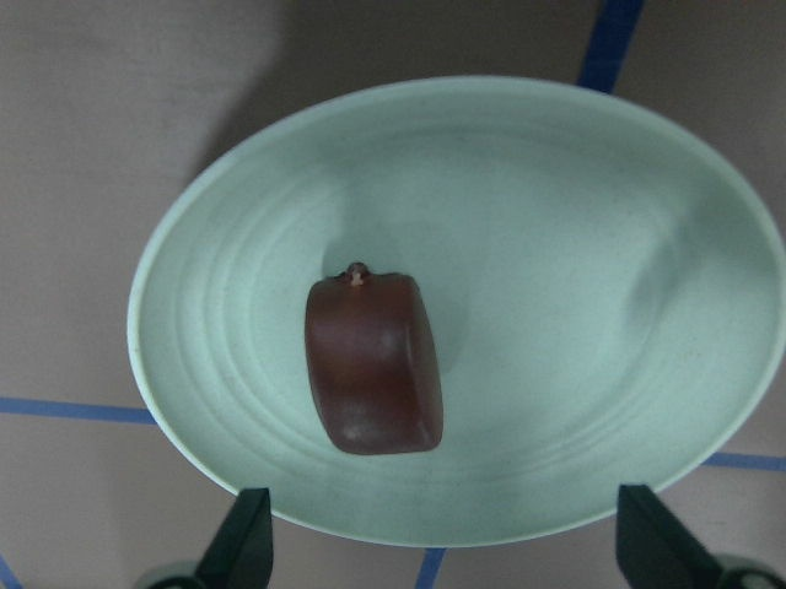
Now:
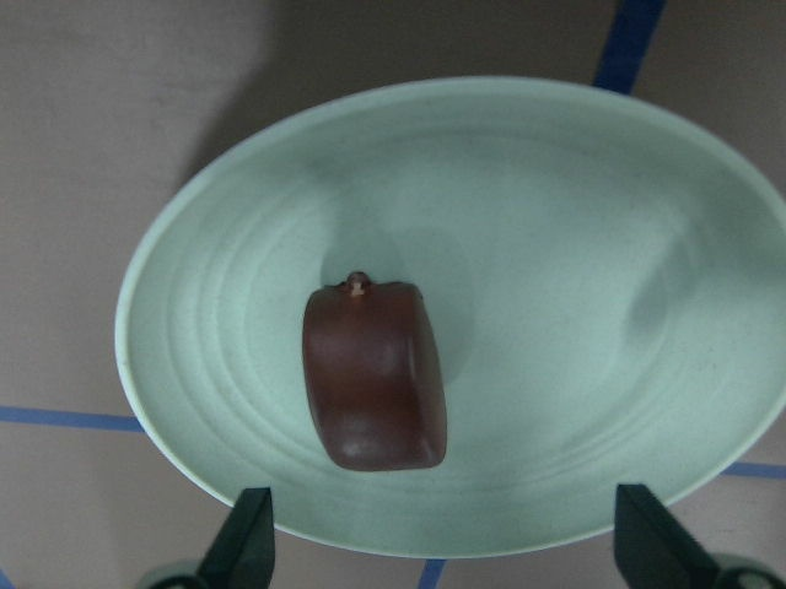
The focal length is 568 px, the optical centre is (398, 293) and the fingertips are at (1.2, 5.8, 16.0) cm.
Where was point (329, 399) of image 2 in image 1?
[331, 385]
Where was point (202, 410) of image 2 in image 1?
[207, 400]
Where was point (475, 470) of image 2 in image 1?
[472, 461]
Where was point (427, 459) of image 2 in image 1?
[423, 442]
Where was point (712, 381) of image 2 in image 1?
[697, 370]
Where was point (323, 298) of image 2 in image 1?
[324, 289]
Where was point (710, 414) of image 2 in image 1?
[694, 401]
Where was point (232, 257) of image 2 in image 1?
[239, 249]
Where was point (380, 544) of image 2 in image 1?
[380, 533]
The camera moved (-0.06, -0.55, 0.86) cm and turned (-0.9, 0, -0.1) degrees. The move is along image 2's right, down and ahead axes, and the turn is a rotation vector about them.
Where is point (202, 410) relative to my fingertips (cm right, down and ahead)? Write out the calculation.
Same point in image 1: (207, 400)
Lens distortion: small
Without the rotation = (207, 400) rotated by (0.9, 0, 0.1) degrees = (207, 390)
Parallax in y = 390 - 410 = -20 px
Pixels from centre = 390 - 293 = 97 px
Depth = (focal length * move down - pixels from centre * move ahead) / parallax = (568 * (-0.55) - 97 * 0.86) / (-20) = (-312.4 - 83.42) / (-20) = -395.82 / (-20) = 19.8 cm
Right of the camera = (x - centre x) * depth / focal length = (202 - 398) * 19.8 / 568 = -6.8 cm
Down from the camera = (y - centre y) * depth / focal length = (410 - 293) * 19.8 / 568 = 4.1 cm
Offset = (right, down, depth) - fingertips = (-6.8, 4.1, 19.8) - (1.2, 5.8, 16.0) = (-8.0, -1.7, 3.8) cm
Is that point where the fingertips would close? no
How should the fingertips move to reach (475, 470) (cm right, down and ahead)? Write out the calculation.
Same point in image 1: (472, 461)
Lens distortion: small
Without the rotation = (472, 461) rotated by (0.9, 0, 0.1) degrees = (471, 451)
Parallax in y = 451 - 470 = -19 px
Pixels from centre = 451 - 293 = 158 px
Depth = (focal length * move down - pixels from centre * move ahead) / parallax = (568 * (-0.55) - 158 * 0.86) / (-19) = (-312.4 - 135.88) / (-19) = -448.28 / (-19) = 23.6 cm
Right of the camera = (x - centre x) * depth / focal length = (475 - 398) * 23.6 / 568 = 3.2 cm
Down from the camera = (y - centre y) * depth / focal length = (470 - 293) * 23.6 / 568 = 7.4 cm
Offset = (right, down, depth) - fingertips = (3.2, 7.4, 23.6) - (1.2, 5.8, 16.0) = (2.0, 1.6, 7.6) cm
Is that point where the fingertips would close? no
